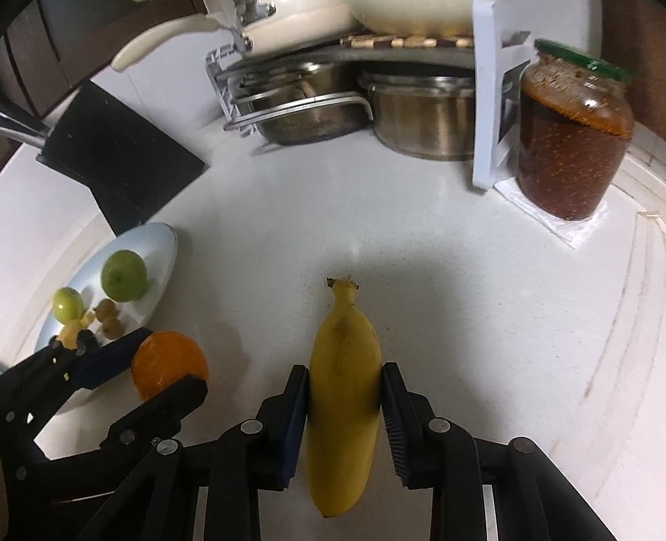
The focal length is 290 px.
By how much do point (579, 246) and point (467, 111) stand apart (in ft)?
0.510

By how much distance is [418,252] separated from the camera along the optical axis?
0.201 m

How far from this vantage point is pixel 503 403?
124mm

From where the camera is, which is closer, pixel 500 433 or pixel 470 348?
pixel 500 433

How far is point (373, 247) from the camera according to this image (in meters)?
0.213

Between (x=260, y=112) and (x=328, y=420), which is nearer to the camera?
(x=328, y=420)

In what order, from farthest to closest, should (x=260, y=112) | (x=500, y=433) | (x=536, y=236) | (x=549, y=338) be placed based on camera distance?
(x=260, y=112) > (x=536, y=236) > (x=549, y=338) > (x=500, y=433)

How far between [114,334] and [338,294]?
8.95 inches

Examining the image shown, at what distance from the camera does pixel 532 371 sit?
12.9 centimetres

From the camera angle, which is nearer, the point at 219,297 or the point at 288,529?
the point at 288,529

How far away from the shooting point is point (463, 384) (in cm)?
13.7

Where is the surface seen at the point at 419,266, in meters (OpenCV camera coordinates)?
(0.060, -0.004, 0.194)

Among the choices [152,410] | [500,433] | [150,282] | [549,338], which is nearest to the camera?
[152,410]

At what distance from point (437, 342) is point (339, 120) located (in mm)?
290

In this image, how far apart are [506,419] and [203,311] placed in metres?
0.225

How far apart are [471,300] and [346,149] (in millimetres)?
237

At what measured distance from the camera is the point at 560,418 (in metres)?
0.106

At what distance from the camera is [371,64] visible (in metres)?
0.225

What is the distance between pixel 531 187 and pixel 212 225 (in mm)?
313

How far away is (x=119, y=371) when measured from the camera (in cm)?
12.0

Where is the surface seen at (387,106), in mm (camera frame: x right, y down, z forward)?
(52, -164, 248)

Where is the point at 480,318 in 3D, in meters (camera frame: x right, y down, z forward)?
(0.091, 0.028, 0.159)

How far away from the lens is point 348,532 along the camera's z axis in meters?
0.100
